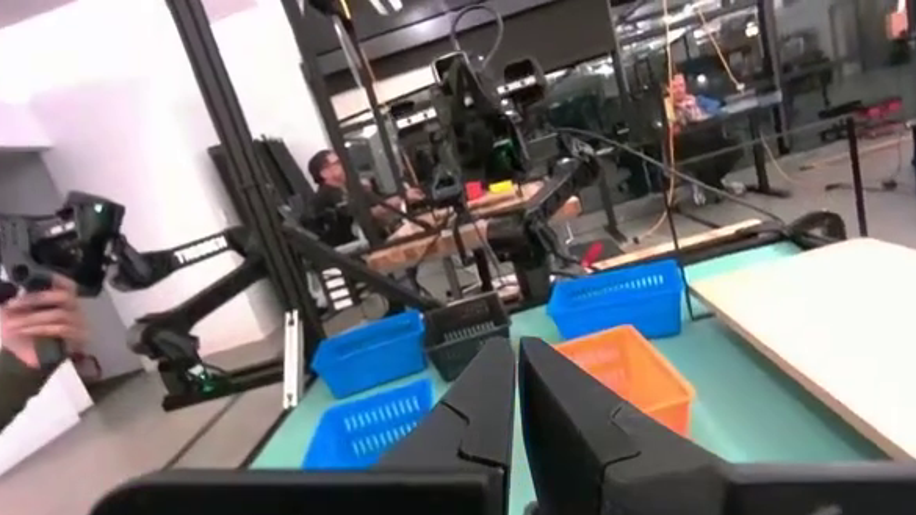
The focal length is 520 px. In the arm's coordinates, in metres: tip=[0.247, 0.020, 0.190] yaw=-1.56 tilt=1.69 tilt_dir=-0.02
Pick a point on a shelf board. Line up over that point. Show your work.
Shelf board: pixel (855, 320)
Going straight down, the gripper lands: below the image
Error right in the image ≈ 0.254 m
Error up in the image ≈ 0.277 m
Image right, in the arm's axes = (cos(yaw), sin(yaw)) = (cos(-1.56), sin(-1.56)) = (0.011, -1.000)
Image up, in the arm's axes = (-sin(yaw), cos(yaw)) = (1.000, 0.011)
Move = error right × image right + error up × image up = 0.254 × (0.011, -1.000) + 0.277 × (1.000, 0.011) = (0.280, -0.251) m
Goal = tip + move = (0.247, 0.020) + (0.280, -0.251) = (0.527, -0.231) m
Distance to move = √(0.280² + (-0.251)²) = 0.376 m
Lined up already (within 0.02 m)? 0.376 ≥ 0.02, so no
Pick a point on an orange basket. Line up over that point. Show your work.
Orange basket: pixel (633, 373)
Going straight down, the gripper lands: below the image
Error right in the image ≈ 0.091 m
Error up in the image ≈ 0.339 m
Image right, in the arm's axes = (cos(yaw), sin(yaw)) = (cos(-1.56), sin(-1.56)) = (0.011, -1.000)
Image up, in the arm's axes = (-sin(yaw), cos(yaw)) = (1.000, 0.011)
Move = error right × image right + error up × image up = 0.091 × (0.011, -1.000) + 0.339 × (1.000, 0.011) = (0.340, -0.087) m
Goal = tip + move = (0.247, 0.020) + (0.340, -0.087) = (0.587, -0.067) m
Distance to move = √(0.340² + (-0.087)²) = 0.351 m
Lined up already (within 0.02 m)? 0.351 ≥ 0.02, so no
